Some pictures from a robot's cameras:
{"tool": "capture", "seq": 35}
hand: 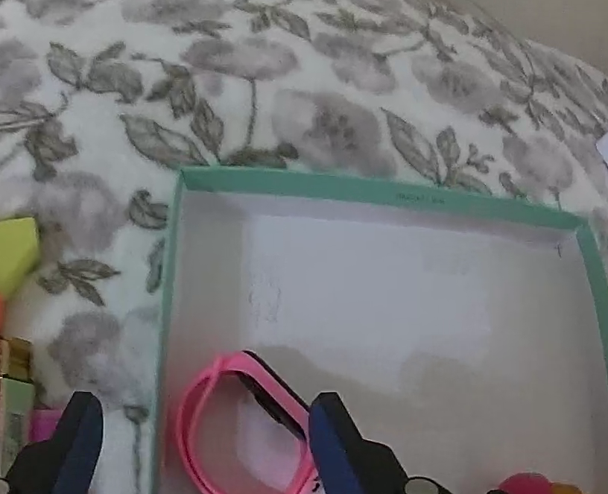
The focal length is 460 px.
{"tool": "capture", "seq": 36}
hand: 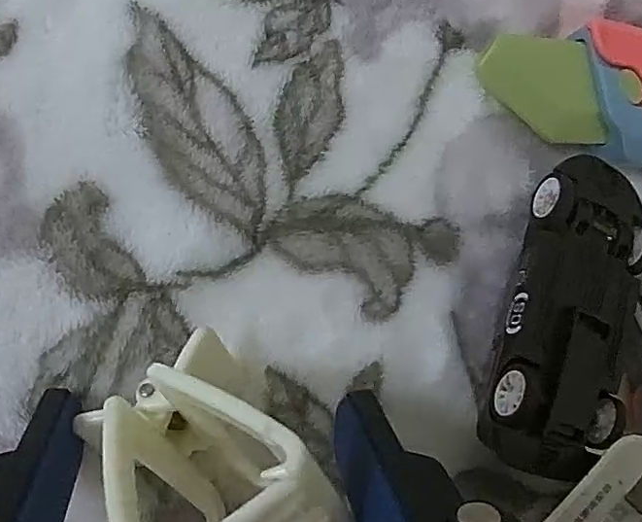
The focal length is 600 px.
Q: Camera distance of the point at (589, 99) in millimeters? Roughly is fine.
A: 149
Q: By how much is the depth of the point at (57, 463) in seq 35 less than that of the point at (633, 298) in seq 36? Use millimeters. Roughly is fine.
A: 64
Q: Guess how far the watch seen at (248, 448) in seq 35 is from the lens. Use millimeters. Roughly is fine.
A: 166
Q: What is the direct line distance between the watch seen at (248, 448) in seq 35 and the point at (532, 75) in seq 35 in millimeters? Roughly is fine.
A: 382
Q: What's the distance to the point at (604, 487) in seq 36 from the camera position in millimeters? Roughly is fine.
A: 117
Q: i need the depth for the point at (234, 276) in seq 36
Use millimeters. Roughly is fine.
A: 130
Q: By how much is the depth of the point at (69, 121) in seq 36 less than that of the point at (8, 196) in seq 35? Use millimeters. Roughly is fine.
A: 70
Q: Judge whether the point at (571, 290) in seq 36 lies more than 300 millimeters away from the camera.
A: no
